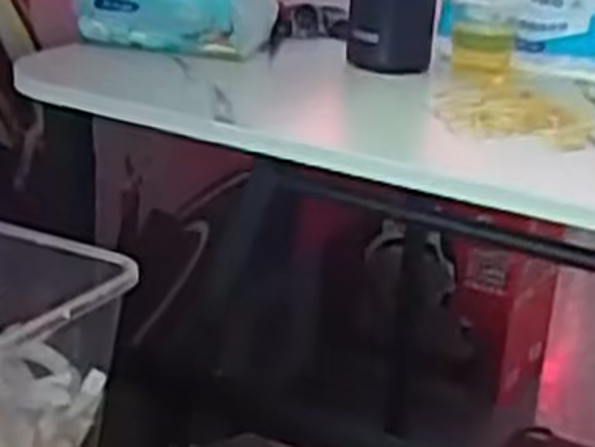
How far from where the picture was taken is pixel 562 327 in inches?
86.30

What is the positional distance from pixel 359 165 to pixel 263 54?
0.232m

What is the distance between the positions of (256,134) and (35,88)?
17.5 centimetres

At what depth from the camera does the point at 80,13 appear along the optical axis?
90.6cm

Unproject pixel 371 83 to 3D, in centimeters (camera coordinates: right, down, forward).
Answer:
(5.7, -10.7, 90.8)

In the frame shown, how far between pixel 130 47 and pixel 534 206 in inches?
13.90

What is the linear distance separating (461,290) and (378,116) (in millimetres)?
1084

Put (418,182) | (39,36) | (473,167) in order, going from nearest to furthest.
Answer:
(418,182), (473,167), (39,36)

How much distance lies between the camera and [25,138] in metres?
0.946

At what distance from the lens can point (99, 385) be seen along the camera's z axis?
2.079 ft

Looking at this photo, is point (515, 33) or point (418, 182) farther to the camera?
point (515, 33)

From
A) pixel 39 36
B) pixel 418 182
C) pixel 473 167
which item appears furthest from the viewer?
pixel 39 36

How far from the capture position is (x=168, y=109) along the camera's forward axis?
78.3 cm

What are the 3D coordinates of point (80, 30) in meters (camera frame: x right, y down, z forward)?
(-0.165, -0.147, 0.906)

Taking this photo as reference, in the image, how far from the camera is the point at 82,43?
905 mm

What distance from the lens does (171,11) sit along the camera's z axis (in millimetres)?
917

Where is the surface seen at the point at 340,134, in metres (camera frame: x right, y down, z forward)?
(0.032, -0.066, 0.877)

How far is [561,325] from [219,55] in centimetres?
140.3

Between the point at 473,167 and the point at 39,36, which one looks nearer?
the point at 473,167

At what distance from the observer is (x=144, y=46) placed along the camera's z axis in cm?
91.2

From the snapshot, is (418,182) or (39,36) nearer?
(418,182)

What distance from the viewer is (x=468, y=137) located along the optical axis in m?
0.791

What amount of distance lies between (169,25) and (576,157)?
32.8 cm
